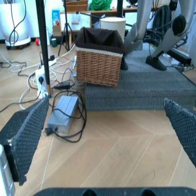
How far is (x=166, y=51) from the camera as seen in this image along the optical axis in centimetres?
110.4

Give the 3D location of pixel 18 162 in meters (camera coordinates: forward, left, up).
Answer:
(0.071, 0.044, -0.027)

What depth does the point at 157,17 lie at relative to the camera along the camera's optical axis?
2.09 metres

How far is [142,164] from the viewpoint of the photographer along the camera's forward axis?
66.0 cm

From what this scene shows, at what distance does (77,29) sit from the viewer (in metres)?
2.15

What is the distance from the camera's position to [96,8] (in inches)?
81.77

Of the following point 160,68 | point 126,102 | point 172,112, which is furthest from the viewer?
point 160,68

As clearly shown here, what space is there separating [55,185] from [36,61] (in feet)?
4.76

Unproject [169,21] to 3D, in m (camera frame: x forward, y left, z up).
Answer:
(2.012, -1.069, 0.868)

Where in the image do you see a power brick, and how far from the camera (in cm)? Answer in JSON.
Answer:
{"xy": [63, 112], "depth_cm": 82.7}

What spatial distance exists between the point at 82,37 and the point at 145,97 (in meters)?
0.57

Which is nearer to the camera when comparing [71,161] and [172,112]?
[172,112]

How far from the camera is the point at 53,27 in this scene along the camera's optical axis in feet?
7.16

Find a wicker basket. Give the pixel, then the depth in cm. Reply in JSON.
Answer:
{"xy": [98, 61], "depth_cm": 87.1}

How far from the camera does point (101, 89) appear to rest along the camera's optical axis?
91.6 cm

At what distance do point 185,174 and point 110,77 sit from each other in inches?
22.42

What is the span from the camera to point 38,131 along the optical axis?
0.10 m

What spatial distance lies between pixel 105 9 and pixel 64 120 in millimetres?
1758

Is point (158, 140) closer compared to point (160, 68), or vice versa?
point (158, 140)
